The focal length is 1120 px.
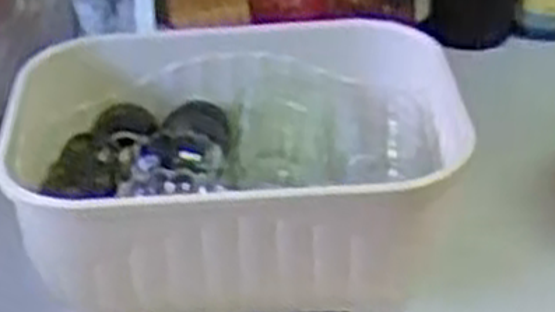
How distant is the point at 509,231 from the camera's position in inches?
32.17

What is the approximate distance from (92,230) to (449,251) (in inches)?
9.44

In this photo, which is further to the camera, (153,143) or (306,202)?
(153,143)

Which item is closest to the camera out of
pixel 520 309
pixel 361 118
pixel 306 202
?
pixel 306 202

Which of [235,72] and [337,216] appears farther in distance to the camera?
[235,72]

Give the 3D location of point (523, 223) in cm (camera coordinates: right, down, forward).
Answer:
(18.5, 5.1, 85.1)

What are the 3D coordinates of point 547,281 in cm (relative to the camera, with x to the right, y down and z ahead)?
(19.3, 9.0, 80.9)

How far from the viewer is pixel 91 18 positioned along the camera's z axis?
3.173ft

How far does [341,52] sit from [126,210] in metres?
0.282

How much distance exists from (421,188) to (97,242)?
8.49 inches

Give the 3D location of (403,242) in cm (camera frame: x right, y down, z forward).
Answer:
(8.3, 5.8, 74.8)

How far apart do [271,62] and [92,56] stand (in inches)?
5.70

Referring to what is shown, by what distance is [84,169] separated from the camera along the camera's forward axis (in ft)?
2.885

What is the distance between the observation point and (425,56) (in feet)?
3.013

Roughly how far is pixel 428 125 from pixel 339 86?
0.267ft

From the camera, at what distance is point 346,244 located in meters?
0.745

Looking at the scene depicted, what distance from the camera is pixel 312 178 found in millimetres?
867

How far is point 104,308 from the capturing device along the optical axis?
791mm

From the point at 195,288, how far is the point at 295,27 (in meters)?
0.245

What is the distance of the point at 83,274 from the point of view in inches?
30.26

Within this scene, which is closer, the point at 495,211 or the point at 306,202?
the point at 306,202

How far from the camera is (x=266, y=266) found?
76.2 centimetres

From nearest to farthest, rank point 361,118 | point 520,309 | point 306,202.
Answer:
point 306,202 → point 520,309 → point 361,118
